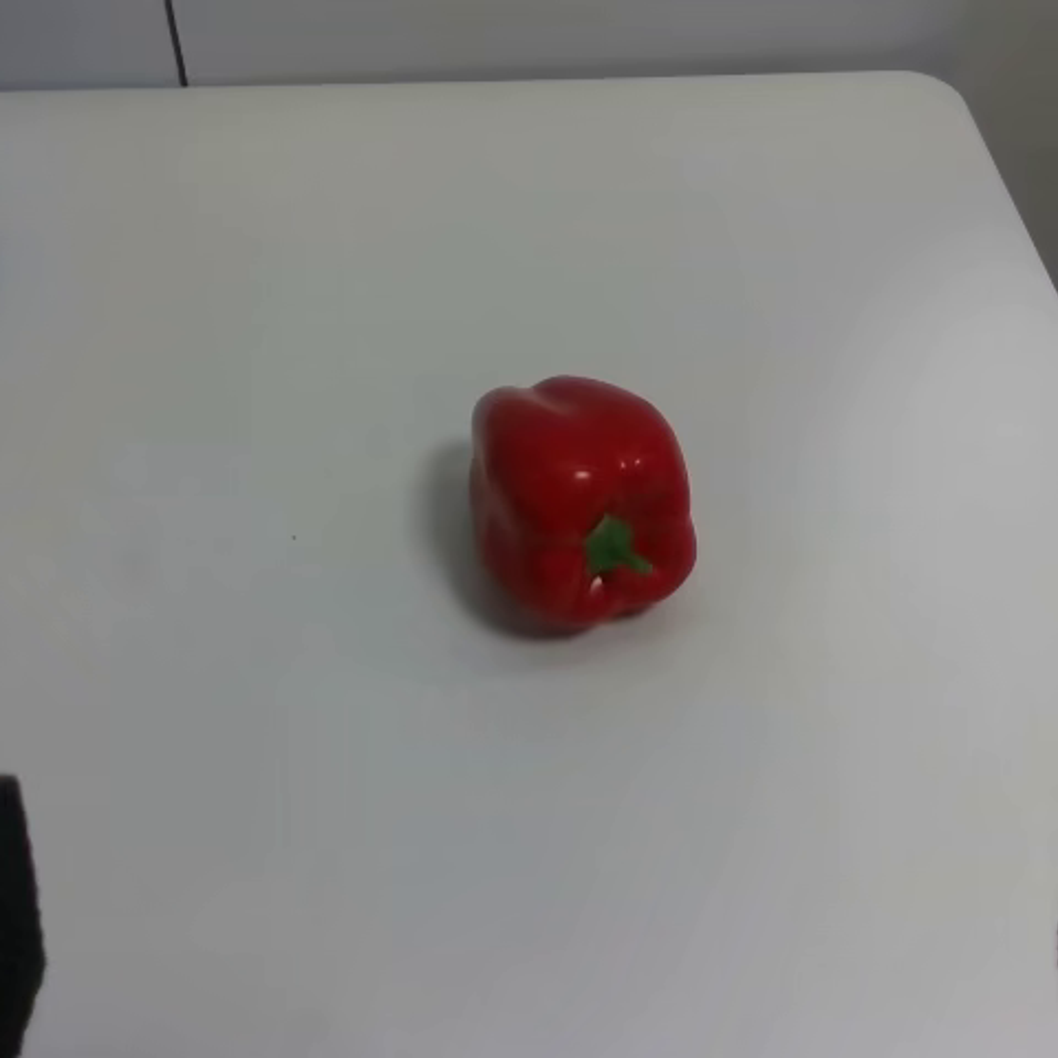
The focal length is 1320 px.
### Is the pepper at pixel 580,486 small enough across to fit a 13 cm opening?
Yes

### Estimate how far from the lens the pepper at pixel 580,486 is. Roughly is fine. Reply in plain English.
The pepper at pixel 580,486 is at a depth of 41 cm.

